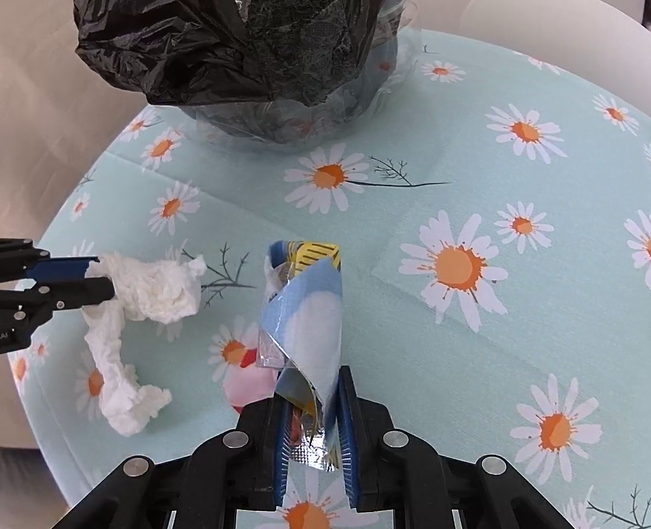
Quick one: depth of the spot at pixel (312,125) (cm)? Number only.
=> 20.1
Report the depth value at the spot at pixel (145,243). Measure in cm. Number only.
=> 23.9
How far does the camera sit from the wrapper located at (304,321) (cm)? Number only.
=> 9.9
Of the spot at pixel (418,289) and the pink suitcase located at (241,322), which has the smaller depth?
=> not in this picture
